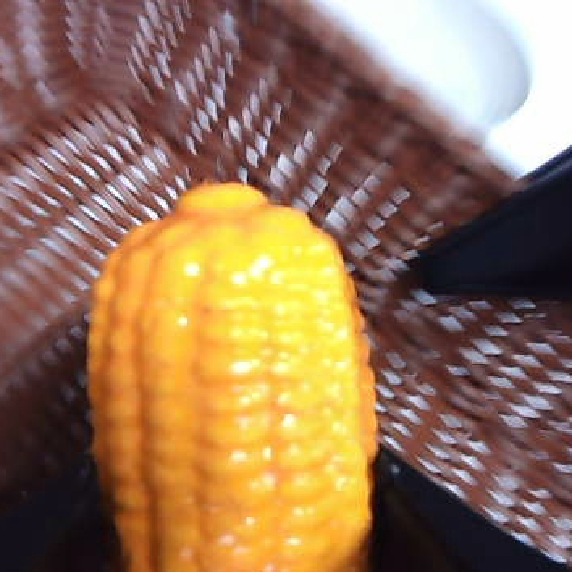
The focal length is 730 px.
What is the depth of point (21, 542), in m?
0.095
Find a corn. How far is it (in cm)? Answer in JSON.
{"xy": [231, 378], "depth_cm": 10.6}
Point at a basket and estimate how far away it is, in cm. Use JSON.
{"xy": [155, 47], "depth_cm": 22.9}
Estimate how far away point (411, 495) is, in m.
0.109
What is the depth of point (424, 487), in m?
0.112
